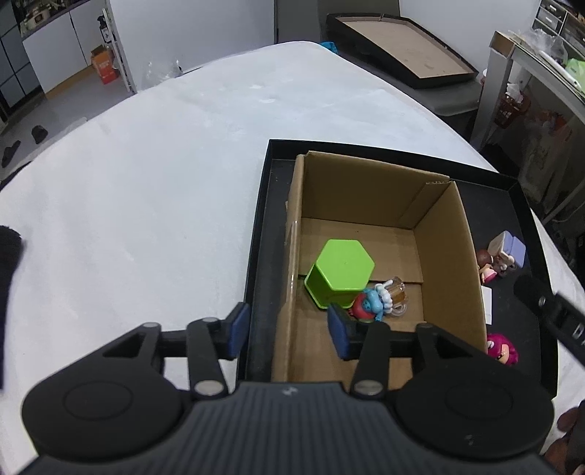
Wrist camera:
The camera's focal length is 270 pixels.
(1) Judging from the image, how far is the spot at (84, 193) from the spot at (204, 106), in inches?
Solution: around 9.9 inches
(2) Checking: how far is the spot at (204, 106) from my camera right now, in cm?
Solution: around 42.1 centimeters
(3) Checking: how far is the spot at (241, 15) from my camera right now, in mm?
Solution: around 1085 millimeters
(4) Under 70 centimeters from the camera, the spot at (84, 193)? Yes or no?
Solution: yes
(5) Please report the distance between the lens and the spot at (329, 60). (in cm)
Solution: around 50.2 centimeters
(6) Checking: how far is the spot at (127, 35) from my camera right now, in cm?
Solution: around 83.8 centimeters
